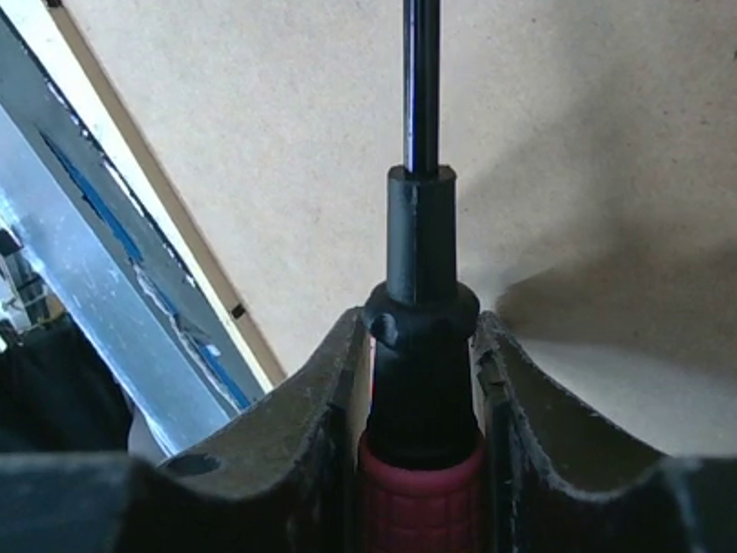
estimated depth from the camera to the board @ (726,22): 7.6 centimetres
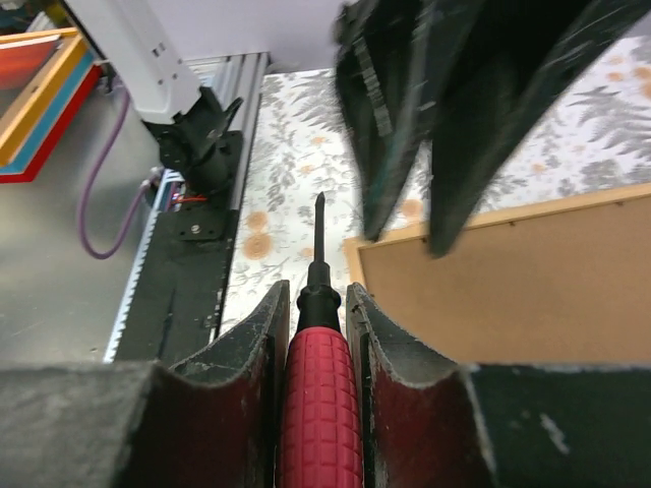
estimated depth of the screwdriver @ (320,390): 10.1 centimetres
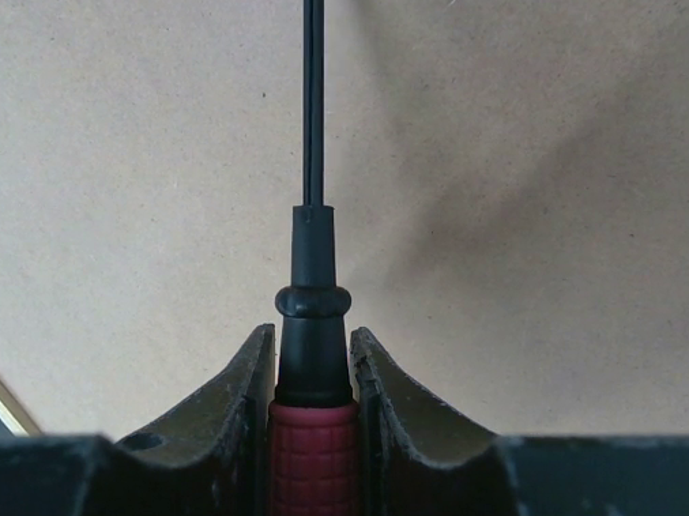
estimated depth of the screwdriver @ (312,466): 10.4 centimetres
